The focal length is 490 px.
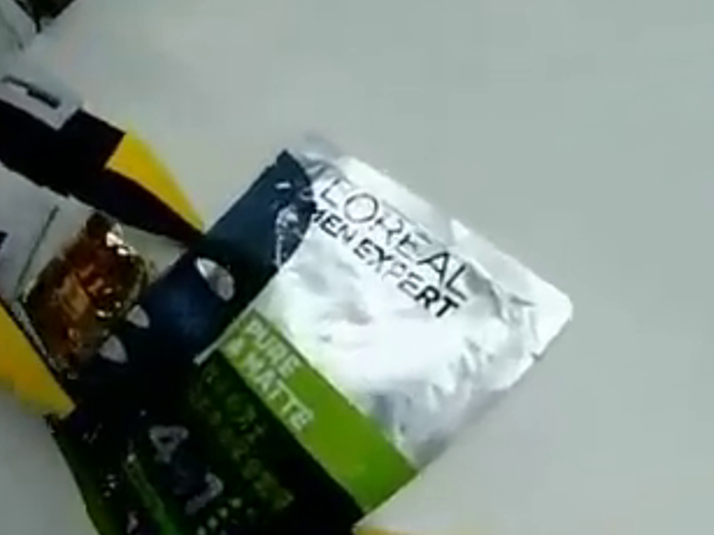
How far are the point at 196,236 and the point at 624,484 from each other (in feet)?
0.535

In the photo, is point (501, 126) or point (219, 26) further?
point (219, 26)

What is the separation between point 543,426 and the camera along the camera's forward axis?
0.388ft

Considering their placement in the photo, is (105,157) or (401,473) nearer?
(401,473)

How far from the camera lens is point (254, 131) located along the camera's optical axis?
7.88 inches

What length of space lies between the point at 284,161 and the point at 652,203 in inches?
5.26

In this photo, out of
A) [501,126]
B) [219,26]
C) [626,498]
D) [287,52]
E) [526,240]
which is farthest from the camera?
[219,26]

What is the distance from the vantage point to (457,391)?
127mm

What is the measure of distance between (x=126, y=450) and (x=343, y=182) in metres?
0.119

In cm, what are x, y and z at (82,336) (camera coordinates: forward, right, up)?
(17.3, -10.9, -2.6)

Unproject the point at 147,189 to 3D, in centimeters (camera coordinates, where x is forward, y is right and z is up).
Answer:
(16.0, -7.2, 2.9)

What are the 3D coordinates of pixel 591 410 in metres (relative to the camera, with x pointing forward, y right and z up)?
(0.116, 0.064, -0.036)

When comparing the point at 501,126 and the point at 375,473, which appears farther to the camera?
the point at 501,126

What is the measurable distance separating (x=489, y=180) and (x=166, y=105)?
0.168 m

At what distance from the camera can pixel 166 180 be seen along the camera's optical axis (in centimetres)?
16.6

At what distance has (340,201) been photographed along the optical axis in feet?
0.552

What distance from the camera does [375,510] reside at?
118mm

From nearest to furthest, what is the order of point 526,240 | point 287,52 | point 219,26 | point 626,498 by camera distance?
1. point 626,498
2. point 526,240
3. point 287,52
4. point 219,26

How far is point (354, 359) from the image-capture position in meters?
0.138

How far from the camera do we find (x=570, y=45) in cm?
17.8

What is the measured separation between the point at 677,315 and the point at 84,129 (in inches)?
8.04

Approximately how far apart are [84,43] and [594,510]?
42.5 cm

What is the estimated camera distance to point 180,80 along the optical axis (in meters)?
0.239
